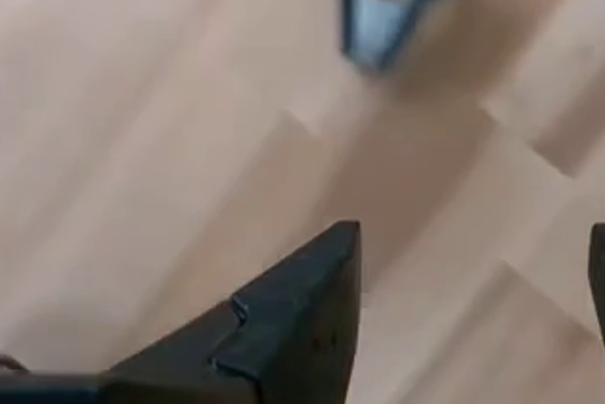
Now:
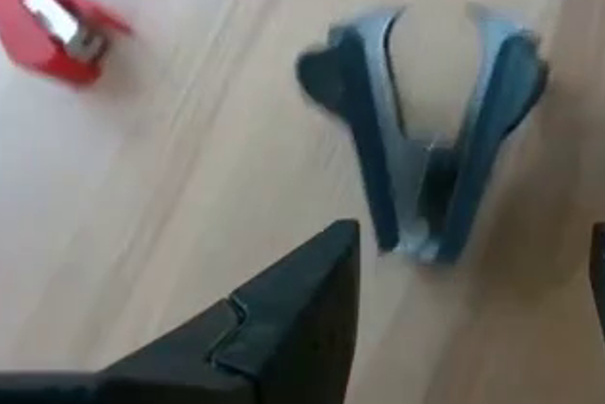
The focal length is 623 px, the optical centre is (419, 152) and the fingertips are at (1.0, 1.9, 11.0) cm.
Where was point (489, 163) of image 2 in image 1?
[418, 18]
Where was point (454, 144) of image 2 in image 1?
[400, 3]
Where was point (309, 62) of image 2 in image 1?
out of view
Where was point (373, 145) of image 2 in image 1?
out of view
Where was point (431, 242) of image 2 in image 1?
[374, 57]
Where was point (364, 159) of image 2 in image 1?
[344, 2]
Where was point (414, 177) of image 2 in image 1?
[372, 18]
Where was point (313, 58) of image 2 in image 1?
out of view
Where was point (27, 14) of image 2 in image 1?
out of view
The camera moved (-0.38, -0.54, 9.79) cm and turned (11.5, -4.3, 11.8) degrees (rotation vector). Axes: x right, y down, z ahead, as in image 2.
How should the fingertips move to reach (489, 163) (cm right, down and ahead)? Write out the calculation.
Match in image 1: (418, 18)
Lens distortion: small
Without the rotation = (418, 18) rotated by (-11.5, 4.3, -11.8) degrees = (450, 142)
Disparity in x = 450 − 489 = -39 px
Pixels from centre = 450 − 419 = 31 px
Depth = (focal length × move right − pixels from centre × move ahead) / disparity = (623 × (-0.38) − 31 × 9.79) / (-39) = (-236.74 − 303.49) / (-39) = -540.23 / (-39) = 13.9 cm
Right of the camera = (x − centre x) × depth / focal length = (489 − 419) × 13.9 / 623 = 1.6 cm
Down from the camera = (y − centre y) × depth / focal length = (163 − 152) × 13.9 / 623 = 0.2 cm
Offset = (right, down, depth) − fingertips = (1.6, 0.2, 13.9) − (1.0, 1.9, 11.0) = (0.6, -1.7, 2.9) cm
Between the fingers? no
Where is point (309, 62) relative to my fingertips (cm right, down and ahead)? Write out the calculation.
Match in image 1: out of view, so can't triangulate
Estimated depth ≈ 12.5 cm
Right of the camera = (x − centre x) × depth / focal length = (309 − 419) × 12.5 / 623 = -2.2 cm
Down from the camera = (y − centre y) × depth / focal length = (62 − 152) × 12.5 / 623 = -1.8 cm
Offset = (right, down, depth) − fingertips = (-2.2, -1.8, 12.5) − (1.0, 1.9, 11.0) = (-3.2, -3.7, 1.5) cm
Between the fingers? no
